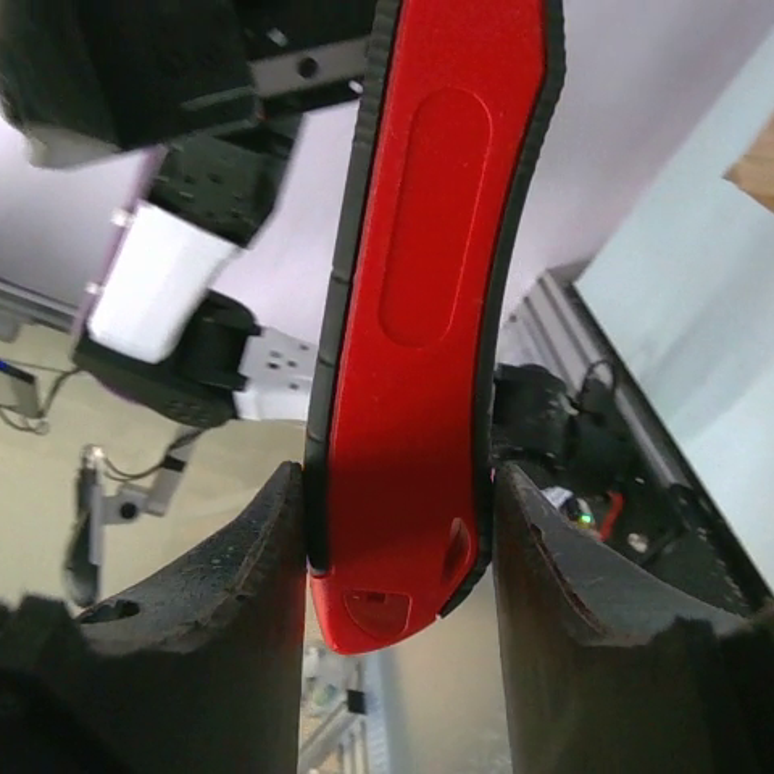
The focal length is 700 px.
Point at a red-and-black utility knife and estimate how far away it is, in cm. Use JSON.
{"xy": [466, 55], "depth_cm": 11.5}
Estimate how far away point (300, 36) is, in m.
0.20
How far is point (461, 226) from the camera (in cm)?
12.2
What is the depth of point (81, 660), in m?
0.04
